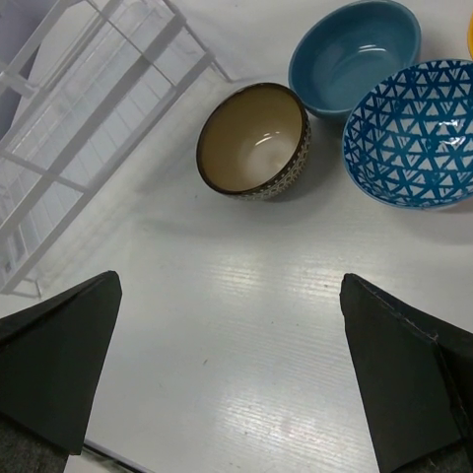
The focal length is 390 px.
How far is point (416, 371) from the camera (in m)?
0.083
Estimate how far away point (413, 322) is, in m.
0.093
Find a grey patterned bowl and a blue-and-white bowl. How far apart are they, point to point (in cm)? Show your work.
Grey patterned bowl: at (254, 140), depth ≈ 40.0 cm
Blue-and-white bowl: at (438, 130), depth ≈ 31.2 cm
Offset across the image ≈ 14.6 cm
Depth offset = 40.0 - 31.2 = 8.8 cm
Distance = √(offset across the image² + depth offset²) = √(14.6² + 8.8²) = 17.0 cm
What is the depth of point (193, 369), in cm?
37.5
